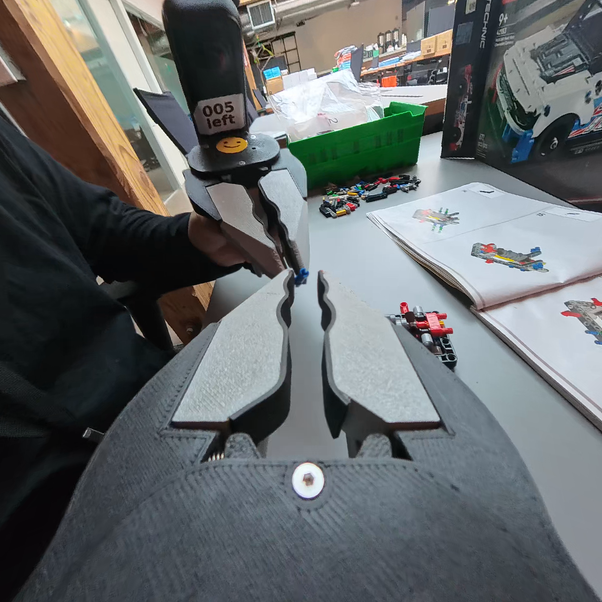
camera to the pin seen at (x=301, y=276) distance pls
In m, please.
0.156
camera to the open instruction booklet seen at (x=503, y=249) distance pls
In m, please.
0.287
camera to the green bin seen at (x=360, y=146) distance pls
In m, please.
0.542
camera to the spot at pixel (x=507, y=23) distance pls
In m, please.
0.381
